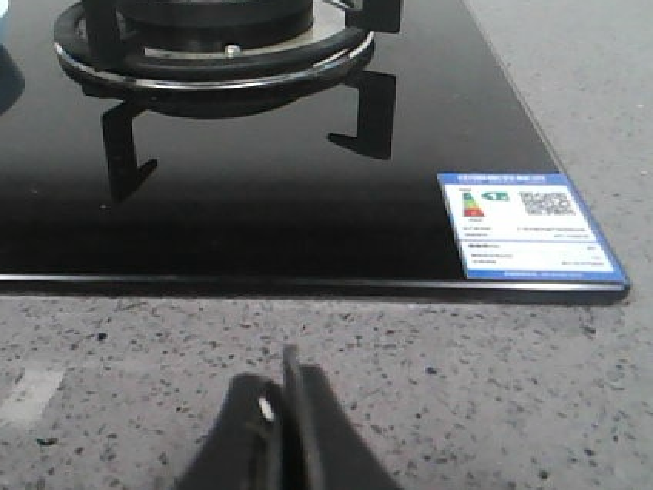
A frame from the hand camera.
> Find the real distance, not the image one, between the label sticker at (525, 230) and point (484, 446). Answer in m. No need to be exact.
0.09m
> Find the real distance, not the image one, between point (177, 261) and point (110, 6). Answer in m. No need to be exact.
0.16m
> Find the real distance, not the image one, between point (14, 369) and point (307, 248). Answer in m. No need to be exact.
0.10m
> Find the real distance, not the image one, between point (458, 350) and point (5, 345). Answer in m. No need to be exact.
0.13m
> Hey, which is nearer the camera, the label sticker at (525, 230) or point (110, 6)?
The label sticker at (525, 230)
